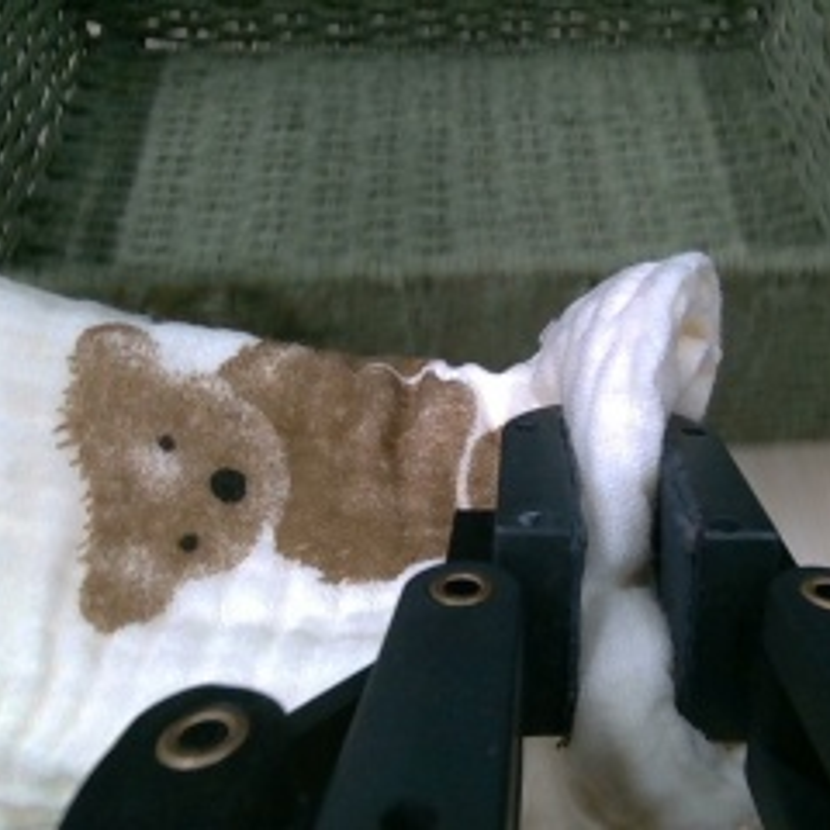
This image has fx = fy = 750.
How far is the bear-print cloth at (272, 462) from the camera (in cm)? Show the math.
Actual size ≈ 4.8 cm
Edge pixels: (86, 480), (495, 441)
Size in pixels = √((495 - 86)² + (480 - 441)²) = 411 px
Depth = focal length · actual size / size in pixels = 750 · 4.8 / 411 = 8.8 cm
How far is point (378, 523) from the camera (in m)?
0.087
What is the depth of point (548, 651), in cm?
7.5
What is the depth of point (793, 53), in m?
0.386
